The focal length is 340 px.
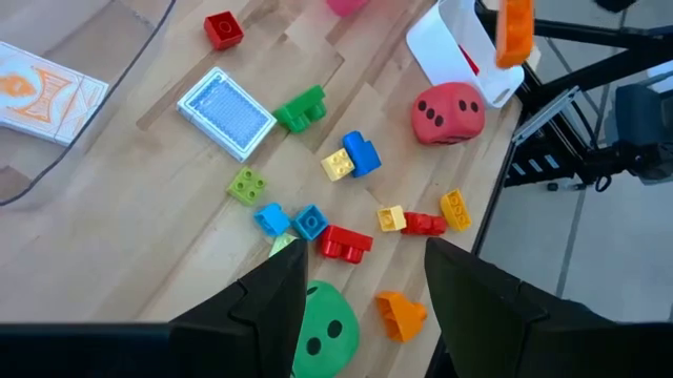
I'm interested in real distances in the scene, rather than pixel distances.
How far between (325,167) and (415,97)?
0.225 m

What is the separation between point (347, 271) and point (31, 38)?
410 mm

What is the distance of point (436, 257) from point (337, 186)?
0.367 metres

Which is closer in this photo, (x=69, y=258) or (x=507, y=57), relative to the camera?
(x=69, y=258)

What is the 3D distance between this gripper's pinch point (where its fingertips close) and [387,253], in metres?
0.388

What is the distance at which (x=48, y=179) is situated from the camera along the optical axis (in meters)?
0.306

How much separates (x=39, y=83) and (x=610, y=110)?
8.445 ft

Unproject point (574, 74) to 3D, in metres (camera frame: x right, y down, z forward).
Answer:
(0.452, -0.228, 0.648)

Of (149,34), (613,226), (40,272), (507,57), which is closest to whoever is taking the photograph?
(40,272)

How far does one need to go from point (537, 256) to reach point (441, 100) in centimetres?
199.3

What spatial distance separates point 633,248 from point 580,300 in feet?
3.224

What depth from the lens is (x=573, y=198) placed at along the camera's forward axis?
7.962 ft

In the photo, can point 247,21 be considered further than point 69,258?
Yes

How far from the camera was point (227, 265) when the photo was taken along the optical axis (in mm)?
374

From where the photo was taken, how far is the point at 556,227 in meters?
2.256

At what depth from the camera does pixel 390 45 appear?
555 mm

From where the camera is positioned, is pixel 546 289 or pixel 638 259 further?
pixel 638 259

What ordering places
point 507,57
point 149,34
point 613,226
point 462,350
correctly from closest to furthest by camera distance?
point 462,350, point 149,34, point 507,57, point 613,226

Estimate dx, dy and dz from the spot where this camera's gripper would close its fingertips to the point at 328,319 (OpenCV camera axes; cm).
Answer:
(-2.1, 10.9, 23.1)

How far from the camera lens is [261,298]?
66 millimetres

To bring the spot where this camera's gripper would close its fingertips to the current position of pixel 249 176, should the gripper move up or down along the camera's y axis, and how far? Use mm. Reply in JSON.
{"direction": "up", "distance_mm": 36}

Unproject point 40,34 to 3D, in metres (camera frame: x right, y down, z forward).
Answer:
(-0.282, -0.149, 0.318)

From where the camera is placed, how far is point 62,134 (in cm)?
29.7

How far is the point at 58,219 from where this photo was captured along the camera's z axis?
0.305 meters

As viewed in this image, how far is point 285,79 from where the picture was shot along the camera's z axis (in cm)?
44.5

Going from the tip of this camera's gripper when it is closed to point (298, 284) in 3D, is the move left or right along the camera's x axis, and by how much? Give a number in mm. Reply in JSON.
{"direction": "left", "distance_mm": 21}

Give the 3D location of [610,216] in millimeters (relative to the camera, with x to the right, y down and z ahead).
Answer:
(2141, 194, 2662)
